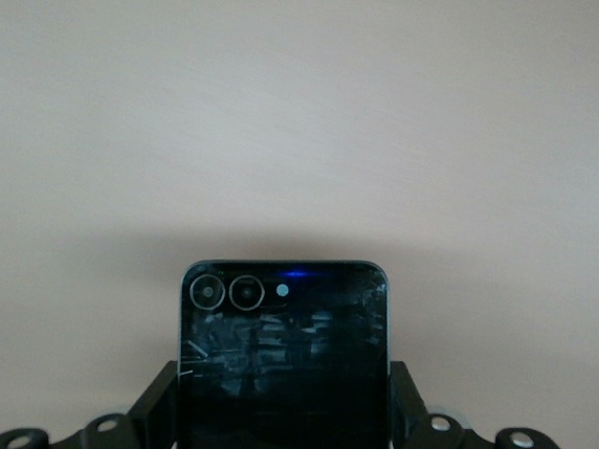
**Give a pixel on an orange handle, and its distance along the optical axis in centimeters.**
I can't spot any orange handle.

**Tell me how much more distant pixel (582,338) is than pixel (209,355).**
about 10.9 cm

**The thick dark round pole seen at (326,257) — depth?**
No thick dark round pole in view, so I can't say.

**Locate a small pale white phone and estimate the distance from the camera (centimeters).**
There isn't a small pale white phone in this view.

